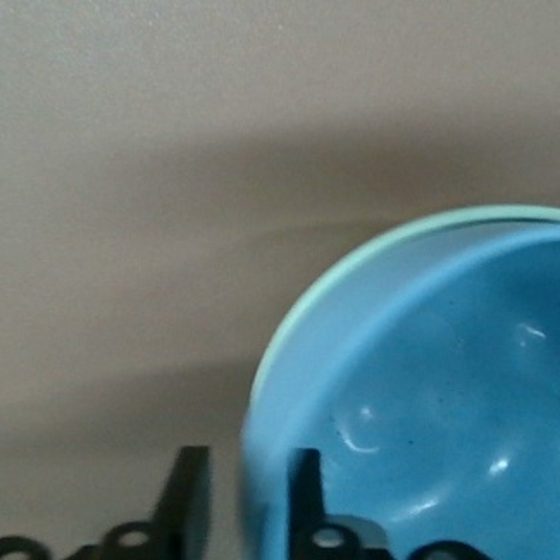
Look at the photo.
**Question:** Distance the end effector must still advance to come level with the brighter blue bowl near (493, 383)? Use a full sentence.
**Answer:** The gripper's remaining advance to be level with the brighter blue bowl near (493, 383) is 5.0 cm.

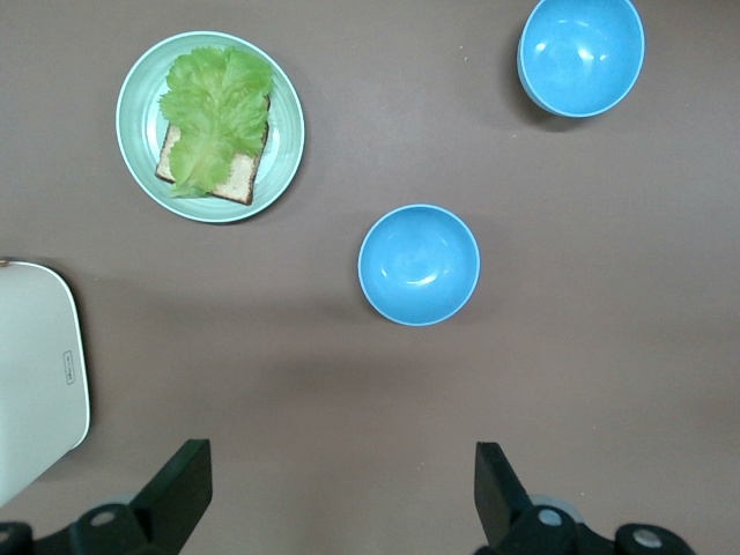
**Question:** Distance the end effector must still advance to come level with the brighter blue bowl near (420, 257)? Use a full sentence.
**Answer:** The gripper's remaining advance to be level with the brighter blue bowl near (420, 257) is 37.4 cm.

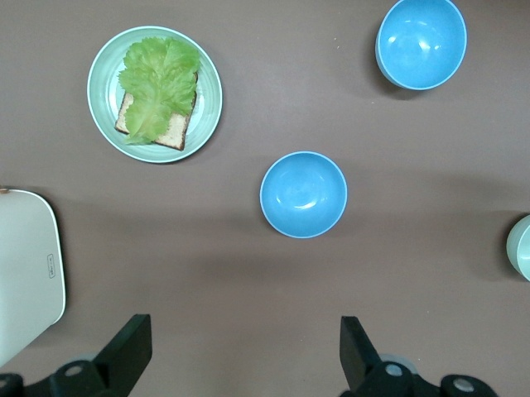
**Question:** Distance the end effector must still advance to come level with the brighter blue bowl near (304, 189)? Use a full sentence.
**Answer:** The gripper's remaining advance to be level with the brighter blue bowl near (304, 189) is 37.2 cm.

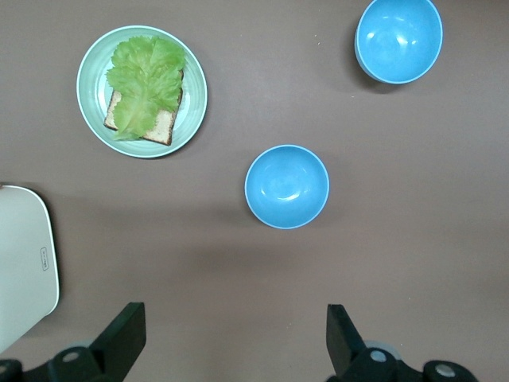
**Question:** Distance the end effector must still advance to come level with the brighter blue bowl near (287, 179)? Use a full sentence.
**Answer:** The gripper's remaining advance to be level with the brighter blue bowl near (287, 179) is 36.8 cm.

